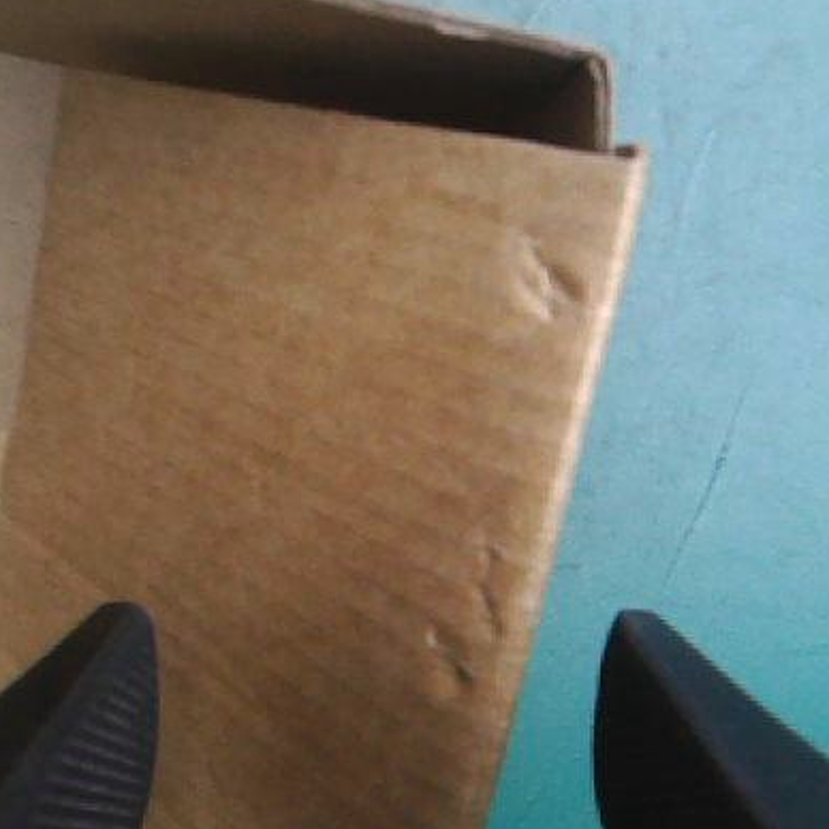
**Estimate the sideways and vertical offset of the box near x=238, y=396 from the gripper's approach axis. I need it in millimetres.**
Left 18 mm, up 26 mm.

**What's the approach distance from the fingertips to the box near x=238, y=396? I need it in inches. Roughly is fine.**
1 in.

